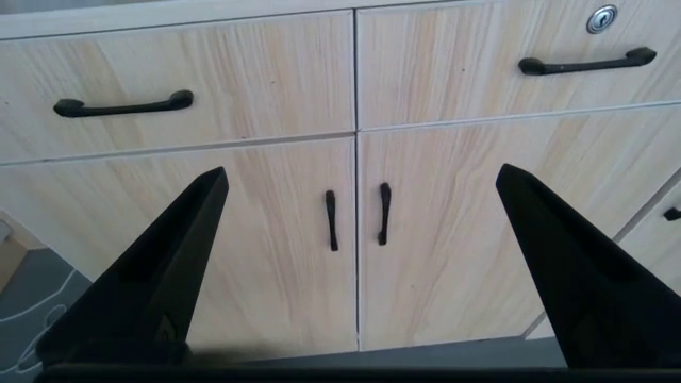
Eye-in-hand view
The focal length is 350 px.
What depth would a depth sensor at the camera report for the spot at x=303, y=28 (inches)? Roughly is fine. Leave out the unit.
12
What depth would a depth sensor at the camera report for the spot at x=138, y=27 (inches)? Roughly is fine. Leave out the unit.
11
What depth would a depth sensor at the camera report for the spot at x=192, y=67 (inches)? Roughly is fine. Leave out the unit.
12
What depth would a depth sensor at the camera report for the spot at x=145, y=75 (inches)? Roughly is fine. Leave out the unit.
12
